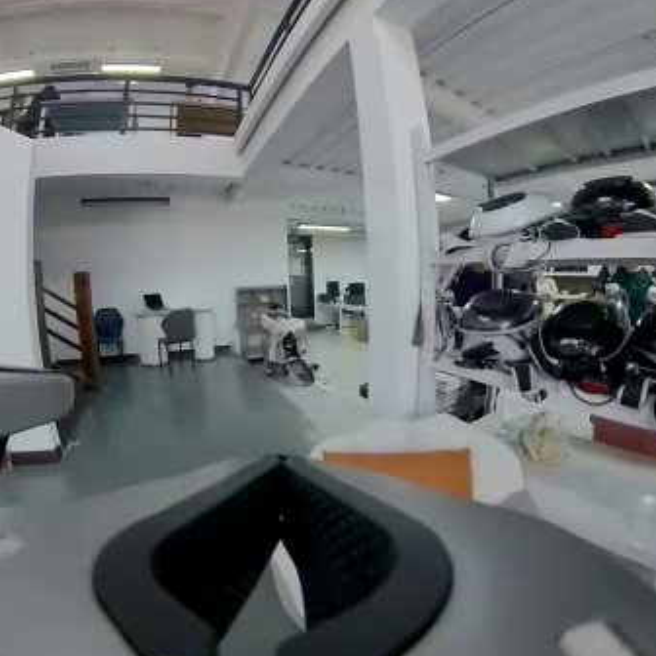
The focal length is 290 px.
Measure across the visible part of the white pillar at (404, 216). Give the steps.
True size ≈ 29.6 cm
Opposite edges: (365, 219), (434, 215)
Size in pixels = √((434 - 365)² + (219 - 215)²) = 69 px
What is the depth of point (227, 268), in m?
4.547
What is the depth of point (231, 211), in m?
4.511
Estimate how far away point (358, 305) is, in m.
6.146
